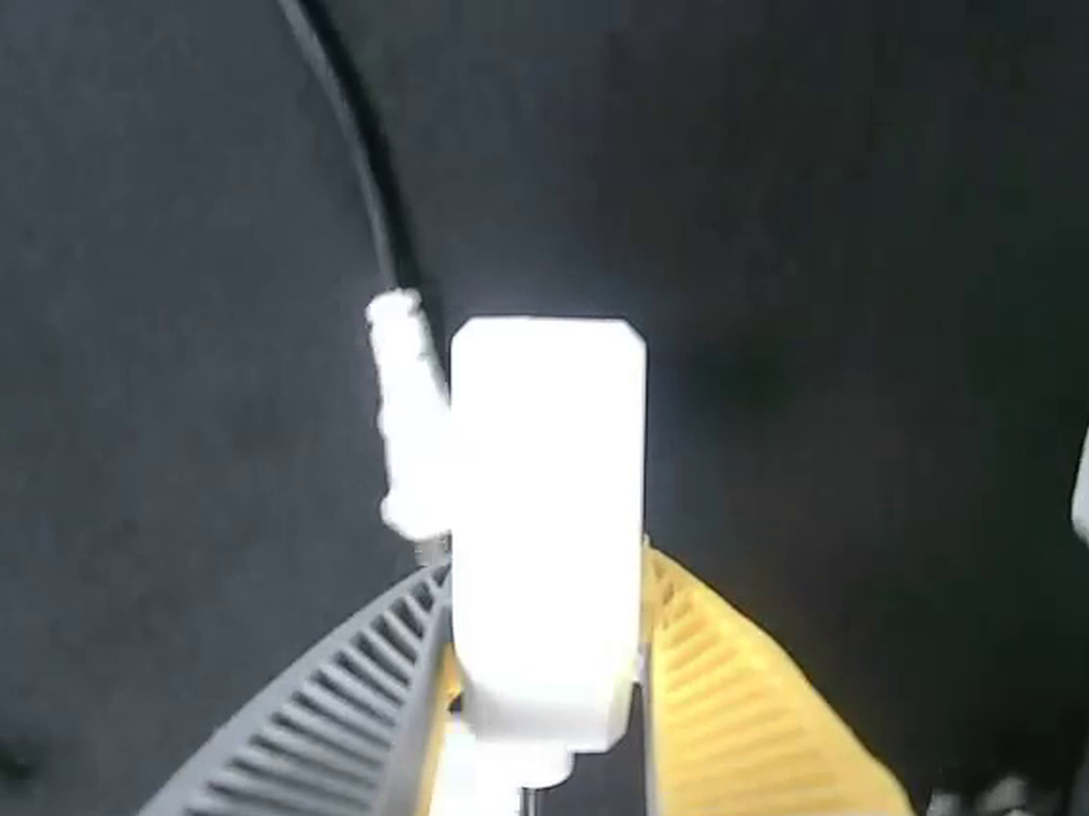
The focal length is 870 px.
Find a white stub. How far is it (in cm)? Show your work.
Position in the image: (400, 392)
Edge pixels: (402, 288), (422, 542)
Size in the image = sqrt((422 - 402)^2 + (542 - 288)^2) = 255 px
Physical size ≈ 4.1 cm
Depth = focal length * physical size / size in the image = 870 * 4.1 / 255 = 14.0 cm
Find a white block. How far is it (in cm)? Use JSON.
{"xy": [551, 480], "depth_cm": 10.4}
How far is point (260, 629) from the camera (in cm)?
16.6
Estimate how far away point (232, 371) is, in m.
0.14
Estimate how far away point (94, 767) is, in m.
0.18
